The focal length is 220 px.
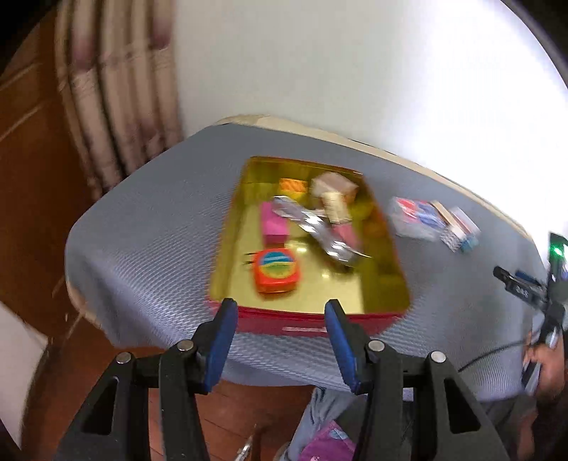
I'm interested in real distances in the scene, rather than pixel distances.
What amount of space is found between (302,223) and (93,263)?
11.81 inches

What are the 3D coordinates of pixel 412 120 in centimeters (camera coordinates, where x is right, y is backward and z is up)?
(35.9, -44.3, 33.5)

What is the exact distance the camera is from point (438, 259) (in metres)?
0.270

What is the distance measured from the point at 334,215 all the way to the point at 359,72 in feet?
1.546

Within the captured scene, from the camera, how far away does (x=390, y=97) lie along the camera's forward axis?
1.396 feet

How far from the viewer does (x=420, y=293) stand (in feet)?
0.765

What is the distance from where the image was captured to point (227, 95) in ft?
1.942

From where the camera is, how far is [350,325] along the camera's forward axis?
0.290 ft

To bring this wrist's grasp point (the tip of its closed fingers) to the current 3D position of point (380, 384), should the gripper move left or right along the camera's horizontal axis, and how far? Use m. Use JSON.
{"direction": "right", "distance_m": 0.032}

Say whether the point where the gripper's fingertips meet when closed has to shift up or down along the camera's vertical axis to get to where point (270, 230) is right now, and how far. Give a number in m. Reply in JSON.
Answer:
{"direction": "up", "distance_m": 0.051}

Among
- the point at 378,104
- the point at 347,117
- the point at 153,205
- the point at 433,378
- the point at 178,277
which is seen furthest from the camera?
the point at 347,117

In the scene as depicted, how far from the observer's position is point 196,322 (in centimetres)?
19.8

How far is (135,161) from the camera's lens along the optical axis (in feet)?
2.041

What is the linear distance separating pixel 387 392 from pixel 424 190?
0.472 m

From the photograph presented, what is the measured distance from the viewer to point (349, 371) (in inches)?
2.73

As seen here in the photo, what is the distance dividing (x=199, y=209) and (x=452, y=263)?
401 millimetres

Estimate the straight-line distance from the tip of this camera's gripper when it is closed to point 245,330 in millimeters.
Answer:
84

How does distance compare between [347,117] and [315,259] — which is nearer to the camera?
[315,259]

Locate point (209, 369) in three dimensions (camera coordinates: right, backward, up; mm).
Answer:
(-25, -66, -45)

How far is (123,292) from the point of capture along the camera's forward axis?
0.681 feet

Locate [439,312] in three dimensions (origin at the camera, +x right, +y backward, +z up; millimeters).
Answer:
(203, -214, -88)

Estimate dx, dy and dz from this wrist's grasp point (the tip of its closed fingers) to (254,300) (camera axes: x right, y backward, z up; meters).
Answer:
(-0.027, -0.087, -0.024)

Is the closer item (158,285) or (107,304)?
(158,285)

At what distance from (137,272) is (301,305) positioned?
7.82 inches

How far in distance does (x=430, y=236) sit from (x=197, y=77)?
2.728ft

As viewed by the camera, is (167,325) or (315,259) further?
(315,259)

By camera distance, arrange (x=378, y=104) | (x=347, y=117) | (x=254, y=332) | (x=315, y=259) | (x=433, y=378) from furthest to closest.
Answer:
(x=347, y=117) → (x=378, y=104) → (x=315, y=259) → (x=254, y=332) → (x=433, y=378)
